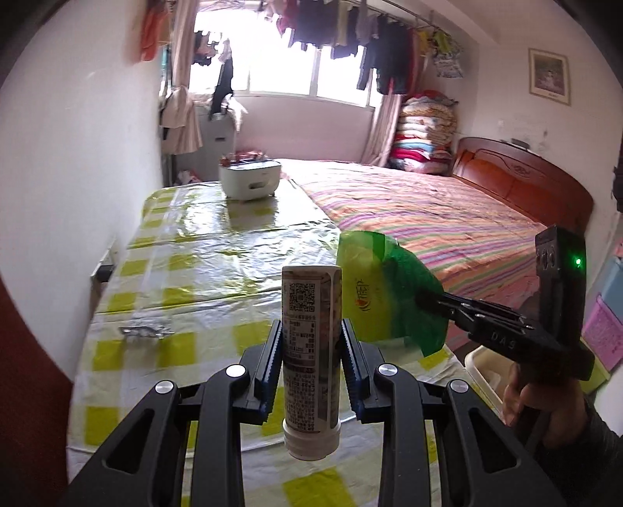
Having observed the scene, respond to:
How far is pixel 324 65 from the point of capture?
2112 millimetres

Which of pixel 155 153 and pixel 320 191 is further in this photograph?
pixel 155 153

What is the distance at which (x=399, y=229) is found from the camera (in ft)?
2.176

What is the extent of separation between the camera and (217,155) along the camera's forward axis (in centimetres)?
187.2

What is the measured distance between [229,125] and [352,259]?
2044 mm

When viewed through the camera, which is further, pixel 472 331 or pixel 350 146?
pixel 350 146

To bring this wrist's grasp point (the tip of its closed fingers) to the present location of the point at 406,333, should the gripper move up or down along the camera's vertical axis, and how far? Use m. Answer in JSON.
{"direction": "down", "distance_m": 0.031}

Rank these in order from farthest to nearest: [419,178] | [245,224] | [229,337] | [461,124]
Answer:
[461,124], [419,178], [245,224], [229,337]

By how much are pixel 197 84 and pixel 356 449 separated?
7.902 feet

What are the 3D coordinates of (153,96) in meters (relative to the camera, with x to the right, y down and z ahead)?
(-0.937, -0.998, 0.916)

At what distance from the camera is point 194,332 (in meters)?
0.301

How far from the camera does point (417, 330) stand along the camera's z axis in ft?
0.677

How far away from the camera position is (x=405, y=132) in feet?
8.088

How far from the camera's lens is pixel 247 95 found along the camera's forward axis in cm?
204.8

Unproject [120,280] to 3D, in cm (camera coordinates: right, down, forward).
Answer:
(-37.3, 3.2, 35.7)

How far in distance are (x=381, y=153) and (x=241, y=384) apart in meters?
3.118

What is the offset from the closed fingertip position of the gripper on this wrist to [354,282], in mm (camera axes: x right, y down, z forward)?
(41, -18, 92)

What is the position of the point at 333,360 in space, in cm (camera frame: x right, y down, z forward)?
(0.9, 4.1, 9.6)

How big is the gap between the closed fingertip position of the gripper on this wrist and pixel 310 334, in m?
0.035

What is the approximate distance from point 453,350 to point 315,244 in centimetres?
61.2

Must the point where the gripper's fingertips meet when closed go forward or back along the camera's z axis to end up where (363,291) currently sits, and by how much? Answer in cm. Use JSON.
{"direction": "forward", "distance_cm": 8.9}

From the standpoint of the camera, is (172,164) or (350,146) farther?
(350,146)

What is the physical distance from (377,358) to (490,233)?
106.1cm

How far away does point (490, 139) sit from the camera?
1752 millimetres

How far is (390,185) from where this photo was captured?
3.868 ft

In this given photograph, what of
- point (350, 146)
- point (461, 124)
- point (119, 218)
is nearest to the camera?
point (119, 218)

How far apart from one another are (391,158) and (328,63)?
1457 mm
